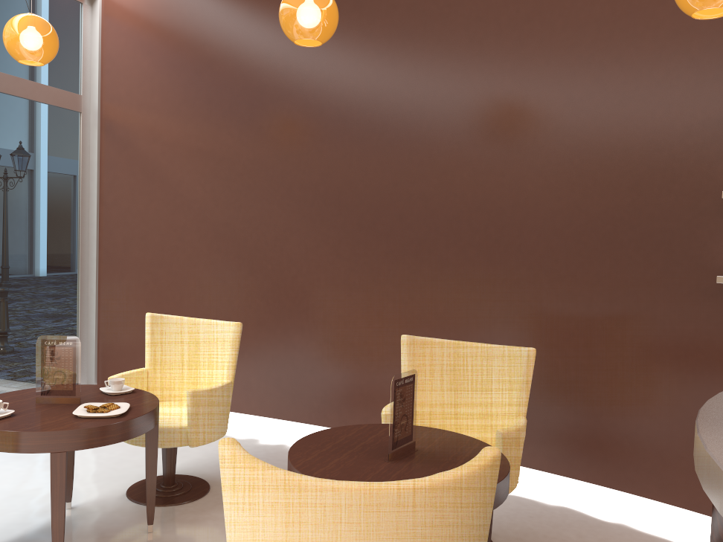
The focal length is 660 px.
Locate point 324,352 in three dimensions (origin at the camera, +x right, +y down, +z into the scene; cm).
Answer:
(-28, 61, 495)

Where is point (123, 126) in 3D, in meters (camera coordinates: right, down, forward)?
(-2.00, -1.21, 5.56)

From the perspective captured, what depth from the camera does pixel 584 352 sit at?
4.00 meters

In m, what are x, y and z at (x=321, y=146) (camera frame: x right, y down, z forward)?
(-0.30, -0.93, 4.90)

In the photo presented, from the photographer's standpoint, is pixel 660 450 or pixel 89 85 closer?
pixel 660 450

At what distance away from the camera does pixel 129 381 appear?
157 inches

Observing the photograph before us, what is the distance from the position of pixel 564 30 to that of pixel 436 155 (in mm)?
1102

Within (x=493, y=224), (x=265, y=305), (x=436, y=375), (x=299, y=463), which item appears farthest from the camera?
(x=265, y=305)

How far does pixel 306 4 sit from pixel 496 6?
1.65 m

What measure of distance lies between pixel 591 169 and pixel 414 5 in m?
1.69

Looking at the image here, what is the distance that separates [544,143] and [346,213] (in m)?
1.49

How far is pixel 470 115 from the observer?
4370 millimetres

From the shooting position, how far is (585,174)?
397cm

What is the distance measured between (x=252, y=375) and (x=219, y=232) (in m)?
1.17

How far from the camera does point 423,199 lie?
4555 millimetres

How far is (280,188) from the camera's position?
5048 mm

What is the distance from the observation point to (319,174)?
491 centimetres

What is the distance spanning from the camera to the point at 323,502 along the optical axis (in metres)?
1.50

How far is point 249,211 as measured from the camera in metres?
5.16

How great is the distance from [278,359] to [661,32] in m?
3.39

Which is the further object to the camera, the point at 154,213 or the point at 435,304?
the point at 154,213

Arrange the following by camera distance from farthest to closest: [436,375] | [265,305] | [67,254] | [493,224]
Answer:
[67,254] > [265,305] > [493,224] > [436,375]
